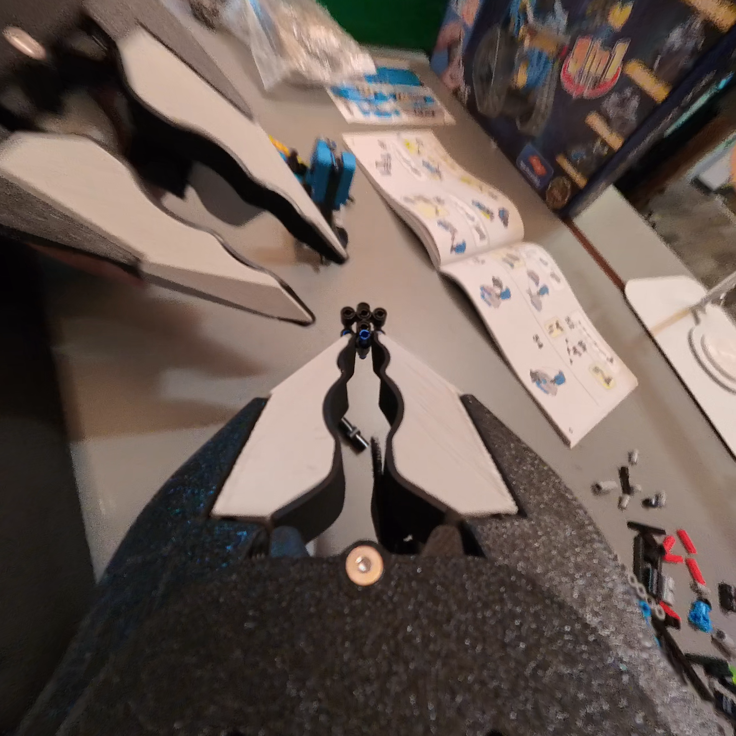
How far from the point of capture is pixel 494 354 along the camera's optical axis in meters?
0.26

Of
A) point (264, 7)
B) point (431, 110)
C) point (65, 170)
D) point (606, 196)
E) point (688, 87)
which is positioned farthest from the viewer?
point (606, 196)

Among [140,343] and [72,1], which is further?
[140,343]

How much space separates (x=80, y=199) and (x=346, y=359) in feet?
0.31

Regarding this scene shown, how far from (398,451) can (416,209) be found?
0.888 feet

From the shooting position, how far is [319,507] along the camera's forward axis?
7.0 cm

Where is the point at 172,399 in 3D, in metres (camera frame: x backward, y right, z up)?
(-0.175, -0.111, -0.018)

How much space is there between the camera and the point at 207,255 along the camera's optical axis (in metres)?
0.11

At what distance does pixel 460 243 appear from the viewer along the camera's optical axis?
286 mm

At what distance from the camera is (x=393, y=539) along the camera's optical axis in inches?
6.98

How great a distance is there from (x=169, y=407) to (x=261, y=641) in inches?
6.38

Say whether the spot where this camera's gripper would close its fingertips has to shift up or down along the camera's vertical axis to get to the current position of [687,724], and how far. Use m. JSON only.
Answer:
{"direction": "down", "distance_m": 0.061}

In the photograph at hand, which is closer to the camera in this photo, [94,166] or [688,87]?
[94,166]

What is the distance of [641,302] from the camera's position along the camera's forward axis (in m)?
0.35

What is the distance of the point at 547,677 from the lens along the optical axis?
0.04 metres

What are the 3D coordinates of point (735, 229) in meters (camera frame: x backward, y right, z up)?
(-2.454, 2.923, 1.098)

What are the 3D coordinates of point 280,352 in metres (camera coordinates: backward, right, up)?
(-0.206, -0.058, 0.010)

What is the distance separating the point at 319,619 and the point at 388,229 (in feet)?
0.97

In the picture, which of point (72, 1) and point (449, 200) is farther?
point (449, 200)

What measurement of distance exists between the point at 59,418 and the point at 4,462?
2.7cm

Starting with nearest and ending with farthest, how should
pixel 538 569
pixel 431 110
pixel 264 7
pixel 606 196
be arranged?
pixel 538 569 < pixel 264 7 < pixel 431 110 < pixel 606 196

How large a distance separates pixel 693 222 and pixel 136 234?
11.341 ft

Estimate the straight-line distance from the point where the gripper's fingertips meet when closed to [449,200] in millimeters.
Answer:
231

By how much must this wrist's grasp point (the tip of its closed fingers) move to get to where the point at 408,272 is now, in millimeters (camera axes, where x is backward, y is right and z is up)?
(-119, 36, 69)

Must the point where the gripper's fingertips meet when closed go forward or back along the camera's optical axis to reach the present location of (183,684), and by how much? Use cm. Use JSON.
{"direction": "back", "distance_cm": 11.2}

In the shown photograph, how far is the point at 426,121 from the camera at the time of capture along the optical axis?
39.3 cm

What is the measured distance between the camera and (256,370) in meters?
0.20
